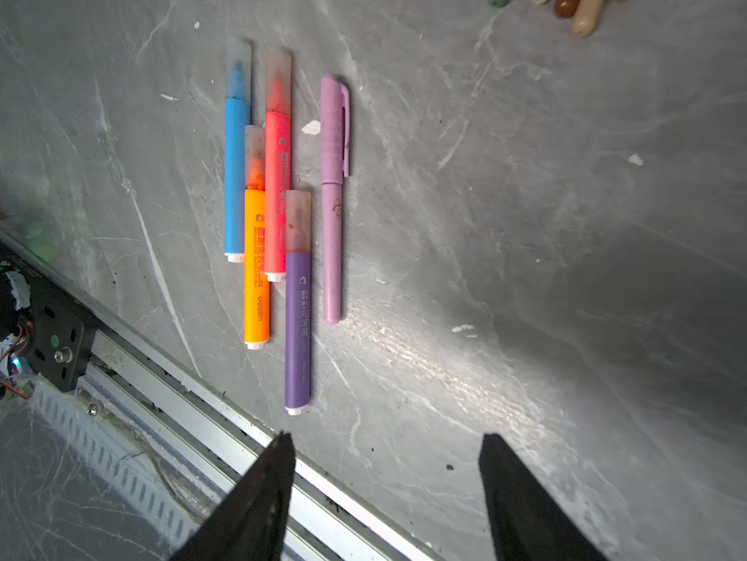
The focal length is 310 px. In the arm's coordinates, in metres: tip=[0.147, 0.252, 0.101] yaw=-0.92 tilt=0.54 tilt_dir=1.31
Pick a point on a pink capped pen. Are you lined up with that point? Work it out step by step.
Pink capped pen: at (333, 204)
Going straight down, the gripper lands at: (435, 356)
Offset right in the image ~ -0.059 m
Offset up in the image ~ 0.083 m
Image right, in the arm's axes = (cos(yaw), sin(yaw)) = (cos(-0.92), sin(-0.92)) = (0.606, -0.796)
Image up, in the arm's axes = (-sin(yaw), cos(yaw)) = (0.796, 0.606)
Move = offset right * image right + offset up * image up = -0.059 * (0.606, -0.796) + 0.083 * (0.796, 0.606) = (0.030, 0.097) m
Target = tip + move = (0.147, 0.252) + (0.030, 0.097) = (0.177, 0.349) m
Distance to move = sqrt(0.030**2 + 0.097**2) = 0.102 m
Lined up (within 0.02 m)? 0.102 >= 0.02, so no
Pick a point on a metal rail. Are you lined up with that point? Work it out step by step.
Metal rail: at (187, 388)
Going straight down, the gripper lands at: (435, 356)
Offset right in the image ~ -0.197 m
Offset up in the image ~ -0.045 m
Image right, in the arm's axes = (cos(yaw), sin(yaw)) = (cos(-0.92), sin(-0.92)) = (0.606, -0.796)
Image up, in the arm's axes = (-sin(yaw), cos(yaw)) = (0.796, 0.606)
Move = offset right * image right + offset up * image up = -0.197 * (0.606, -0.796) + (-0.045) * (0.796, 0.606) = (-0.155, 0.130) m
Target = tip + move = (0.147, 0.252) + (-0.155, 0.130) = (-0.008, 0.382) m
Distance to move = sqrt((-0.155)**2 + 0.130**2) = 0.202 m
Lined up (within 0.02 m)? 0.202 >= 0.02, so no
